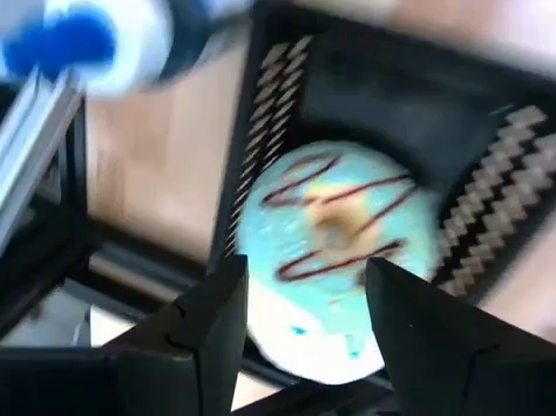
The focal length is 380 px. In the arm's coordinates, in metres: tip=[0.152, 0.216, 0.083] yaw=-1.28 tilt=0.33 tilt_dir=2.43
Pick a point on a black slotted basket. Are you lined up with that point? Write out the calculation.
Black slotted basket: at (481, 123)
Where the gripper would land: (336, 192)
Gap right in the picture ≈ 0.054 m
Gap up in the picture ≈ 0.019 m
Picture right, in the arm's axes = (cos(yaw), sin(yaw)) = (cos(-1.28), sin(-1.28)) = (0.287, -0.958)
Picture up, in the arm's axes = (-sin(yaw), cos(yaw)) = (0.958, 0.287)
Move = gap right * picture right + gap up * picture up = 0.054 * (0.287, -0.958) + 0.019 * (0.958, 0.287) = (0.034, -0.046) m
New position = tip + move = (0.152, 0.216) + (0.034, -0.046) = (0.186, 0.170) m
Distance to move = sqrt(0.034^2 + (-0.046)^2) = 0.057 m
Lined up (within 0.02 m)? 0.057 >= 0.02, so no
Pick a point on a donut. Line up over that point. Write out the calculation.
Donut: at (338, 210)
Where the gripper would land: (336, 192)
Gap right in the picture ≈ 0.001 m
Gap up in the picture ≈ -0.007 m
Picture right, in the arm's axes = (cos(yaw), sin(yaw)) = (cos(-1.28), sin(-1.28)) = (0.287, -0.958)
Picture up, in the arm's axes = (-sin(yaw), cos(yaw)) = (0.958, 0.287)
Move = gap right * picture right + gap up * picture up = 0.001 * (0.287, -0.958) + (-0.007) * (0.958, 0.287) = (-0.006, -0.003) m
New position = tip + move = (0.152, 0.216) + (-0.006, -0.003) = (0.146, 0.213) m
Distance to move = sqrt((-0.006)^2 + (-0.003)^2) = 0.007 m
Lined up already (within 0.02 m)? 0.007 < 0.02, so yes
